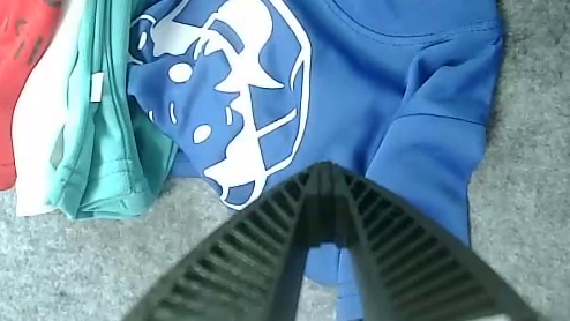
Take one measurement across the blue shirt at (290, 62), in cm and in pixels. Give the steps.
Physical size ~ 18.5 cm
Endpoints: (131, 39), (493, 92)
Size in the image = sqrt((493 - 131)**2 + (92 - 39)**2) = 366 px
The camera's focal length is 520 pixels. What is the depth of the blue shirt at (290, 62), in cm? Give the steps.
Distance = focal length * physical size / size in the image = 520 * 18.5 / 366 = 26.3 cm
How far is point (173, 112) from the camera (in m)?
0.272
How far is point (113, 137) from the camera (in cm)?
25.7
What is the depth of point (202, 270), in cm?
9.2
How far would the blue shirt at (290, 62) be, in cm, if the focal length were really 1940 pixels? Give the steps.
Distance = focal length * physical size / size in the image = 1940 * 18.5 / 366 = 98.1 cm
